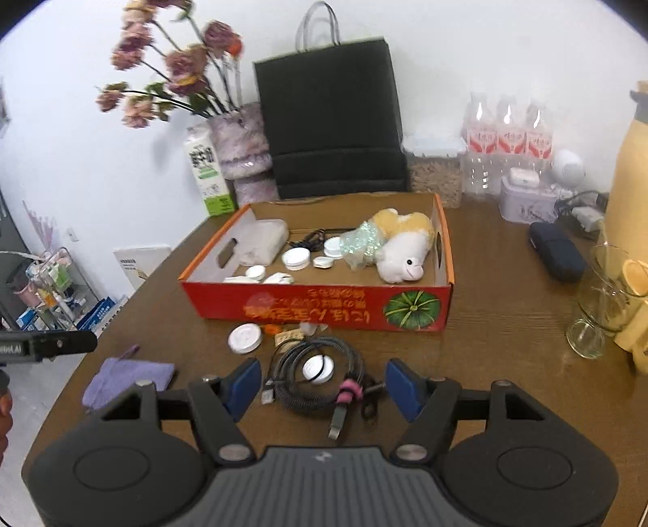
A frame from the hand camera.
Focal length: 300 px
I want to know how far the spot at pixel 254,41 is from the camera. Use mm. 466 millimeters
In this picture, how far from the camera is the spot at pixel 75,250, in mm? 1256 millimeters
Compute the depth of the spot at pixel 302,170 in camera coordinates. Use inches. 21.8 inches
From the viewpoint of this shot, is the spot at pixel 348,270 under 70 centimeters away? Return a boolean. true
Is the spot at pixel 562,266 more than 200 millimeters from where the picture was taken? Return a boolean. true
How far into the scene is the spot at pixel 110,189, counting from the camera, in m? 0.885 meters
